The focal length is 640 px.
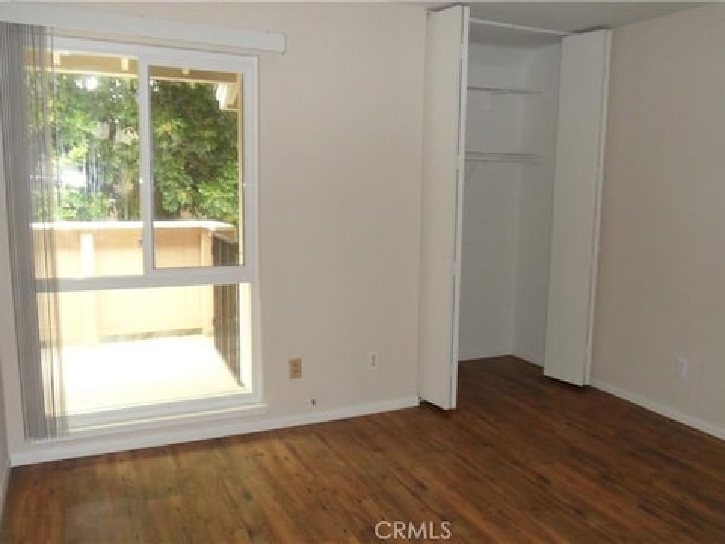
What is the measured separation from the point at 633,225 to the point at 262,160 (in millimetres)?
2489

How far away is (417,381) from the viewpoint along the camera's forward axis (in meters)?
4.29

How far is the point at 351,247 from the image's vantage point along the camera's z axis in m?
3.95

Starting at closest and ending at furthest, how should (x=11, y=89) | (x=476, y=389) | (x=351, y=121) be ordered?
(x=11, y=89), (x=351, y=121), (x=476, y=389)

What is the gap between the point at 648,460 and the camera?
11.2 ft

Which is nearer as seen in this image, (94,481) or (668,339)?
(94,481)

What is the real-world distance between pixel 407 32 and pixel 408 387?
227 centimetres

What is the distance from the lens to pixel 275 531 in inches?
107

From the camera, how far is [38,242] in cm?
317

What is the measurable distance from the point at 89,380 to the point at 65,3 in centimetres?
207

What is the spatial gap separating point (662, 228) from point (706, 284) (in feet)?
1.51

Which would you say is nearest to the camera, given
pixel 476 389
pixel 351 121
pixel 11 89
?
pixel 11 89

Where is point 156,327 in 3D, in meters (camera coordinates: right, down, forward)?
(-1.25, 0.34, 3.93)

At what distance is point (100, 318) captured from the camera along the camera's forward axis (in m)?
3.72

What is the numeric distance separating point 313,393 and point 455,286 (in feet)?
3.62

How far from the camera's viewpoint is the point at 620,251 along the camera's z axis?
4.37 m

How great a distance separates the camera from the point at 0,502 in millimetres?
2829

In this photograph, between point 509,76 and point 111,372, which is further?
point 509,76

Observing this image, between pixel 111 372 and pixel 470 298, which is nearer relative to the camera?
pixel 111 372

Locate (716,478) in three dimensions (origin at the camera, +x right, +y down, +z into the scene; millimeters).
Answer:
(1804, 1050, 3222)

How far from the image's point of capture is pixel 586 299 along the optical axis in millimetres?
4487

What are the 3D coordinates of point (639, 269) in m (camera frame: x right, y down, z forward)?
(1.85, -0.02, 4.23)

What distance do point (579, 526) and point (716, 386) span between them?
159cm
